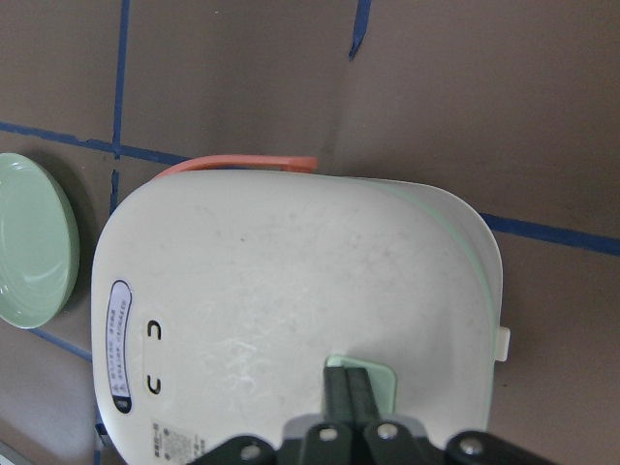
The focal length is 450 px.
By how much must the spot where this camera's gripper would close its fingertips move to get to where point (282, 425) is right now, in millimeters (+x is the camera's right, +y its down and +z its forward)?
(-23, 15, 10)

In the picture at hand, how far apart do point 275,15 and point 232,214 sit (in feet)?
0.82

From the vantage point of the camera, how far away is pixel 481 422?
16.0 centimetres

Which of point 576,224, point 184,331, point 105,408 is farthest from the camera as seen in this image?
point 576,224

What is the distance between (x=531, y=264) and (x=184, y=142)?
12.01 inches

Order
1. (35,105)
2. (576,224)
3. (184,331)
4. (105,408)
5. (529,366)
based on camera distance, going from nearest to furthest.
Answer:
(184,331) < (105,408) < (576,224) < (529,366) < (35,105)

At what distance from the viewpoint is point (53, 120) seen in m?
0.49

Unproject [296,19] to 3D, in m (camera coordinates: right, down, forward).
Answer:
(-0.012, -0.167, 0.353)

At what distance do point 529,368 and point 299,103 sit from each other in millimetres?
255

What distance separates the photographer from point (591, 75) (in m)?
0.27

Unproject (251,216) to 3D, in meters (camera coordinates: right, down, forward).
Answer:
(-0.023, -0.006, 0.172)

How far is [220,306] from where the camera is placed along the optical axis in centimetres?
17.6

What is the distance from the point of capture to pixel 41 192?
1.613 feet

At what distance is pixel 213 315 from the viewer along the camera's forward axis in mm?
178

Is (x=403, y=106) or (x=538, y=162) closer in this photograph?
(x=538, y=162)

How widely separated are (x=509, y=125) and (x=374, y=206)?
18.1 centimetres

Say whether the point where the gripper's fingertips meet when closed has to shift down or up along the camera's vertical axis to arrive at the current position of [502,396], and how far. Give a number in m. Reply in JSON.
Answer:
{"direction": "down", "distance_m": 0.056}

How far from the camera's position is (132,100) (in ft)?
1.44

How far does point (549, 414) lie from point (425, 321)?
0.701 ft

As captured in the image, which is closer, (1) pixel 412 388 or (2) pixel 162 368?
(1) pixel 412 388

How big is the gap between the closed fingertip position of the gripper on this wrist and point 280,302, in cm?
4.0

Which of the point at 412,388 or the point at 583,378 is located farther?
the point at 583,378

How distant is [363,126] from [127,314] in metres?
0.22

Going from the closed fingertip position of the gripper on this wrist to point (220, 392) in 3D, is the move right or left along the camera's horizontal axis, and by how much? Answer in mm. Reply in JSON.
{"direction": "left", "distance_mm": 48}

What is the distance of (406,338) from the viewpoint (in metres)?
0.15

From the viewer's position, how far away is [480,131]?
0.988 ft

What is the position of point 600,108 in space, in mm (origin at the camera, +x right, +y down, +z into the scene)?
(173, -74, 270)
